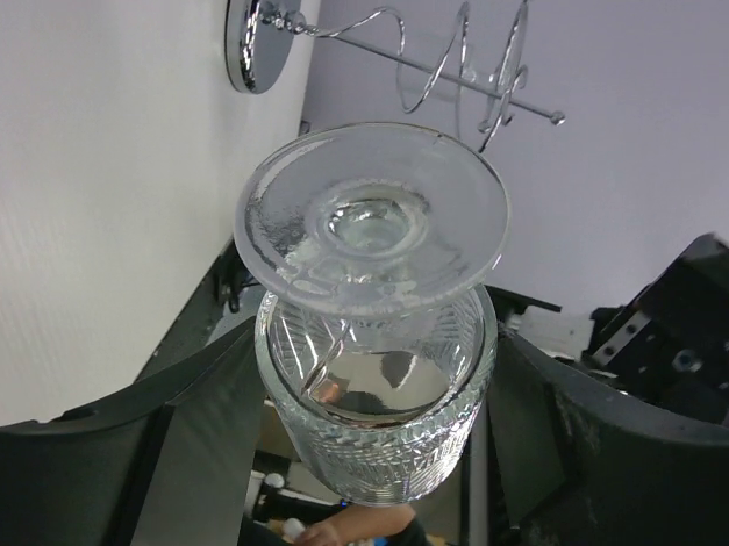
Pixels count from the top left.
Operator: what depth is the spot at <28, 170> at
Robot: about 204 mm
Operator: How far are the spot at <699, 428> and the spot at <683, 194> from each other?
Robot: about 842 mm
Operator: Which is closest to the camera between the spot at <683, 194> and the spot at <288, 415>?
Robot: the spot at <288, 415>
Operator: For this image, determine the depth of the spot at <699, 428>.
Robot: about 64 mm
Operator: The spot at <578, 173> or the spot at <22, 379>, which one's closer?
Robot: the spot at <22, 379>
